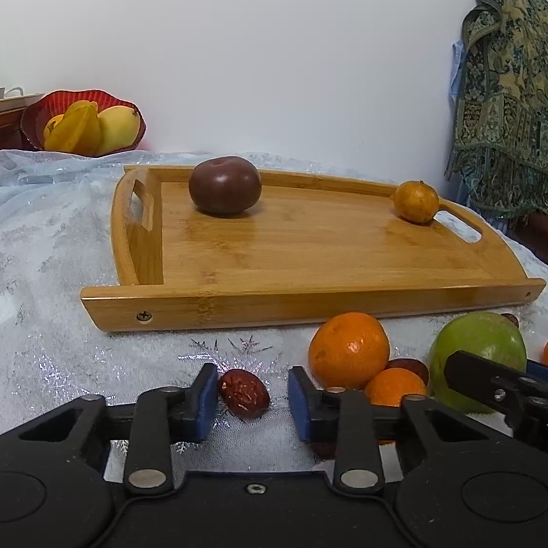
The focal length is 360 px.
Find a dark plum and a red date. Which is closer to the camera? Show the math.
Dark plum: at (226, 186), depth ≈ 29.8 cm
Red date: at (242, 393), depth ≈ 14.9 cm
Comparison: 14.9 < 29.8
Closer: red date
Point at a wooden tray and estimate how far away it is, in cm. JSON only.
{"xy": [305, 302], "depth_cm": 20.0}
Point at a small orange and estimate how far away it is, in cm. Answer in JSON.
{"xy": [415, 201], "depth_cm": 36.5}
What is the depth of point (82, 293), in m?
0.17
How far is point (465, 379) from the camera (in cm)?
13.9
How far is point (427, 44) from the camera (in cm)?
62.6
